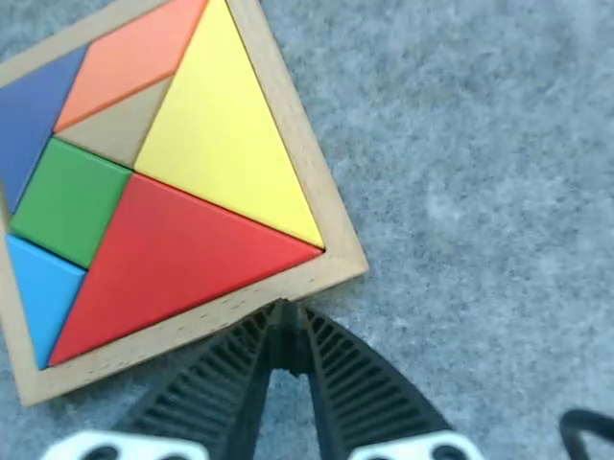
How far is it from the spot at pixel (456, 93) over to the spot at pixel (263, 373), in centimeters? 10.2
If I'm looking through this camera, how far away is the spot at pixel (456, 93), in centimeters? 13.7
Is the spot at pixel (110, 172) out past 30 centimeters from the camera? no
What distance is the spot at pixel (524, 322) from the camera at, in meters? 0.126
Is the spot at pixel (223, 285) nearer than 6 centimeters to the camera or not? no
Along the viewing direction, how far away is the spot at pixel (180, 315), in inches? 5.4
